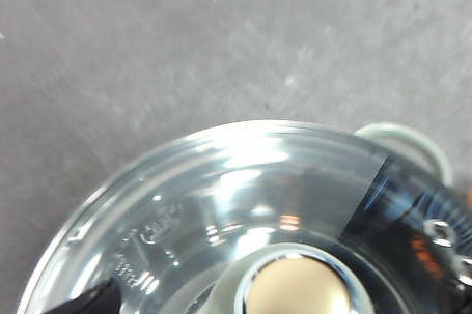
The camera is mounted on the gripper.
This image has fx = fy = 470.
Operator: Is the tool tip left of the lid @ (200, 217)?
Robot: no
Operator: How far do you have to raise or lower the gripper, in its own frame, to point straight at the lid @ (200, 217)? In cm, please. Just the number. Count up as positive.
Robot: -3.9
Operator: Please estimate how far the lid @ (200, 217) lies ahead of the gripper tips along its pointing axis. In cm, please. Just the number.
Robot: 14.6
